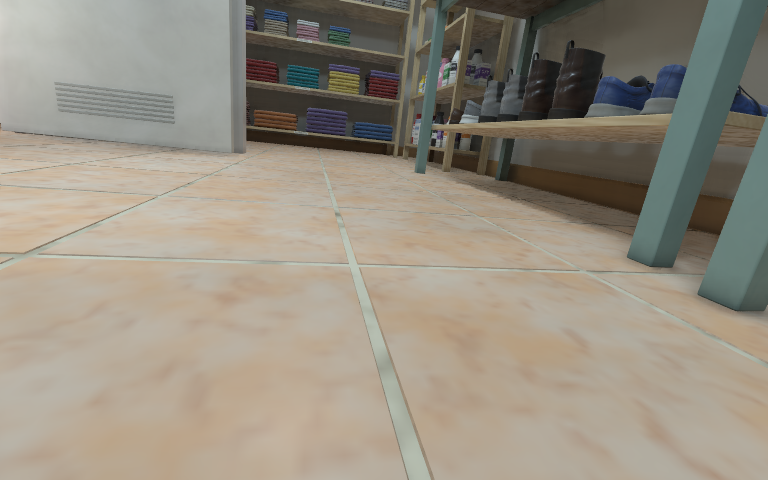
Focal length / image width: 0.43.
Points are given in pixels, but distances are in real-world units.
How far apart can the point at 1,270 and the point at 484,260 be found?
21.26 inches

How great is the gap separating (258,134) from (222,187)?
2732 mm

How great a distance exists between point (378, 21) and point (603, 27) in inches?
91.31

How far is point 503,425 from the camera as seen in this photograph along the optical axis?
20.6 cm

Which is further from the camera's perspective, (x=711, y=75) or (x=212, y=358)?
(x=711, y=75)

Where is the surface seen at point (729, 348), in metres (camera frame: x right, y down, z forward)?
(0.332, 0.104, 0.333)

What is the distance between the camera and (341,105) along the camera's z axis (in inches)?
133.39

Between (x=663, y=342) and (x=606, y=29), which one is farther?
(x=606, y=29)

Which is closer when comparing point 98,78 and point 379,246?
point 379,246

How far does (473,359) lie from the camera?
268 mm

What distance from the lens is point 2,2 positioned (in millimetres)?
1403

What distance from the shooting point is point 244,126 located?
185.1 cm

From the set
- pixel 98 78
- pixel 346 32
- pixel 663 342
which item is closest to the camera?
pixel 663 342

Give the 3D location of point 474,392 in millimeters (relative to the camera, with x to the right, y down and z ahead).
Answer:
(61, 102, 232)

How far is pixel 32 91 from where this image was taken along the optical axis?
1502mm

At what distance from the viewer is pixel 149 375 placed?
215mm

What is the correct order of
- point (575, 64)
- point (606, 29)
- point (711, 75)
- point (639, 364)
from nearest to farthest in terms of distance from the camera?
point (639, 364) < point (711, 75) < point (575, 64) < point (606, 29)

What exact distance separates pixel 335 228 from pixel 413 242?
137 millimetres

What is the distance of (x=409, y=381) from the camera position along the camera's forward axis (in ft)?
0.772

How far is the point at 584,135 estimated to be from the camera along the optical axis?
1.047m

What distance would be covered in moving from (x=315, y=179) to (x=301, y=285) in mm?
863

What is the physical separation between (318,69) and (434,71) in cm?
159.3

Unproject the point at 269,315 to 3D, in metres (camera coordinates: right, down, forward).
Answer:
(-0.099, 0.065, 0.298)
